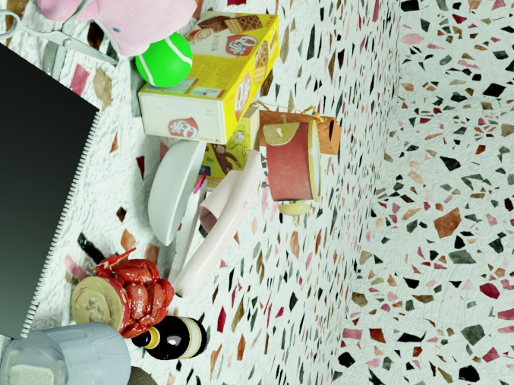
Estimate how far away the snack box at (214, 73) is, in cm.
89.1
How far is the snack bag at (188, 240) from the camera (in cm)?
94.8
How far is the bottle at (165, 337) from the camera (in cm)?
92.9
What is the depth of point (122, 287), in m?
0.721
